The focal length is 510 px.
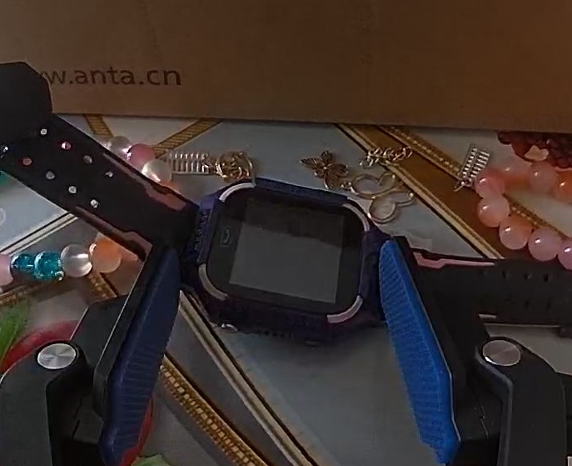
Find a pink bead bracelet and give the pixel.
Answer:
(563, 237)

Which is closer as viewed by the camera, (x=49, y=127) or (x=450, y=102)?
(x=49, y=127)

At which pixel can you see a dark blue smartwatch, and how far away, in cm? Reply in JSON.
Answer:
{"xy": [284, 245], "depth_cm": 13.2}

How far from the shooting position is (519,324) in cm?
12.6

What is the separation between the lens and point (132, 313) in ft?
0.299

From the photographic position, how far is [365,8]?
12.3cm

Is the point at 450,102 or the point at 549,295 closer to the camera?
the point at 549,295

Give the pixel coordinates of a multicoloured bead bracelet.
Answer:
[5,262]

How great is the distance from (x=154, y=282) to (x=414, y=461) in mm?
74

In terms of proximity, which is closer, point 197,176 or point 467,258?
point 467,258

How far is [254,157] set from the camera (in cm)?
16.5

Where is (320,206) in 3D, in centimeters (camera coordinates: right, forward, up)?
(0.9, 13.6, 0.7)

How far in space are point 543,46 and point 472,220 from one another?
0.055 meters

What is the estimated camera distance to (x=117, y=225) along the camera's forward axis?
0.124 meters

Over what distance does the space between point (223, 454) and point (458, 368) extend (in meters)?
0.066

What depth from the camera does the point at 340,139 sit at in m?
0.165

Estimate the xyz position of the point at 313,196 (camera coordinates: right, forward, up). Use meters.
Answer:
(0.007, 0.136, 0.010)

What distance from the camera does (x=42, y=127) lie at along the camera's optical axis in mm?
104

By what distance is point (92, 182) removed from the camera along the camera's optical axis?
0.118m

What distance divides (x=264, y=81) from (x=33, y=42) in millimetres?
80
